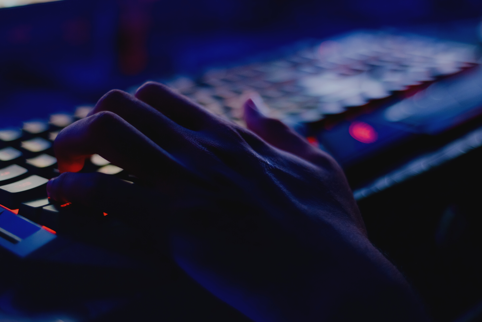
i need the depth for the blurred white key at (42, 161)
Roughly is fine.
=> 22 cm.
